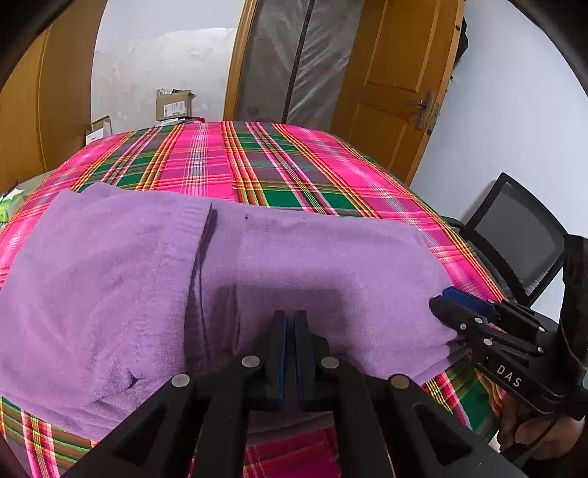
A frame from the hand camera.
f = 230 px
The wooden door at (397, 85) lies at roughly 78.4 centimetres from the camera.
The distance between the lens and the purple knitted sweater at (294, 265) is 15.0 centimetres.
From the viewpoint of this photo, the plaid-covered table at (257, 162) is 32.6 centimetres away.
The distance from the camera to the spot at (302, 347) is 8.6 centimetres.
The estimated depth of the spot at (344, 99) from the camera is 133.8 centimetres.
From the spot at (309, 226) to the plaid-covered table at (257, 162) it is 20.3 centimetres.
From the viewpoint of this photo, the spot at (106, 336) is 7.6 centimetres away.
